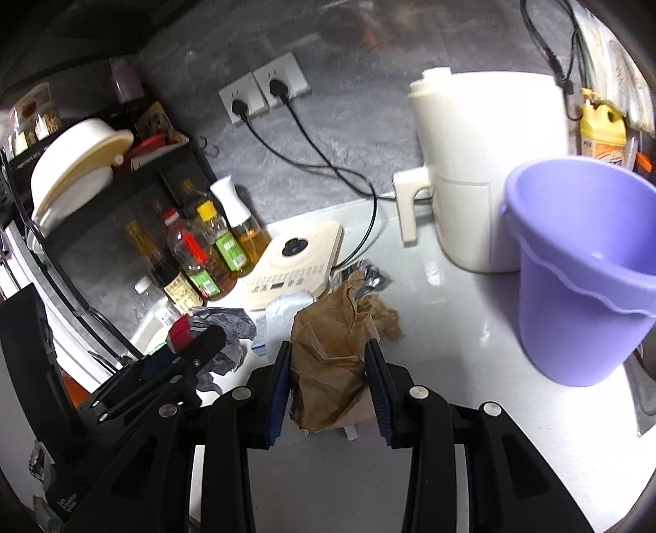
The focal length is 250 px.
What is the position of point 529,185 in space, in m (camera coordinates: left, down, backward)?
(-0.184, -0.087, -0.163)

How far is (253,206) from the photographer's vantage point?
559mm

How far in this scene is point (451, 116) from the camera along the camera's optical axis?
0.189 meters

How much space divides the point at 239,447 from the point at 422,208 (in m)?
0.503

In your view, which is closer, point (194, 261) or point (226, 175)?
point (194, 261)

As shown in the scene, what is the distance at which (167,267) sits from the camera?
17.09 inches

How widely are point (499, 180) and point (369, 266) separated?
0.204 metres

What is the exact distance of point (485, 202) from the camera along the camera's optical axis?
22.8 centimetres

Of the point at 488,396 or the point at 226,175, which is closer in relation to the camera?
the point at 488,396

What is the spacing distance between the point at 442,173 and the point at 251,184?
0.416 meters

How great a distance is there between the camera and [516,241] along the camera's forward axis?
0.238m

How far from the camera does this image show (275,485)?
19.1 cm

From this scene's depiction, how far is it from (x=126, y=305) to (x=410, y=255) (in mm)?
588

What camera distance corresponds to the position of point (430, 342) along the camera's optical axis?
264 mm

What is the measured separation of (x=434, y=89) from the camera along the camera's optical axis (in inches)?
7.09

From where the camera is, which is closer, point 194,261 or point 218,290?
point 194,261

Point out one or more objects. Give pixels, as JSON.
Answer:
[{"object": "purple bucket", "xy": [582, 287]}]

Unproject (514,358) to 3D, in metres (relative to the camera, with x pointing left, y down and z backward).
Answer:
(-0.194, 0.081, -0.201)
